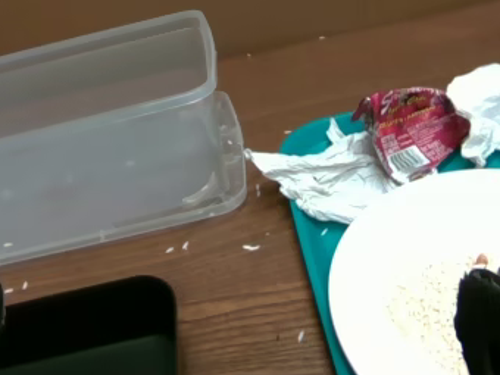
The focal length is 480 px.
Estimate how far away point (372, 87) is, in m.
0.478
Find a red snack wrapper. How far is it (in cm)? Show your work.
Pixel: (416, 127)
Edges: (391, 90), (438, 164)
Span in the image = √((438 - 391)² + (164 - 90)²) = 88 px
True span ≈ 6.1 cm
Depth = focal length × true span / span in the image = 480 × 6.1 / 88 = 33.3 cm
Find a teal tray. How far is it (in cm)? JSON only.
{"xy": [306, 141], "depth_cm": 40.1}
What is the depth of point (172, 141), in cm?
33.5
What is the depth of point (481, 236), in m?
0.280
